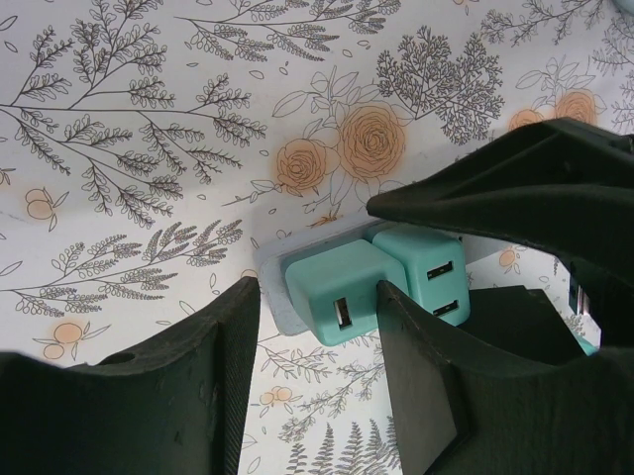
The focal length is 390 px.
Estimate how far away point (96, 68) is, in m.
0.164
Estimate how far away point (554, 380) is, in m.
0.040
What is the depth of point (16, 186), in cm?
16.5
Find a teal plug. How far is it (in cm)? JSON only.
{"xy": [331, 284], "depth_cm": 14.4}
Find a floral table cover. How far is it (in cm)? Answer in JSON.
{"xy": [181, 134], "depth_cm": 18.1}
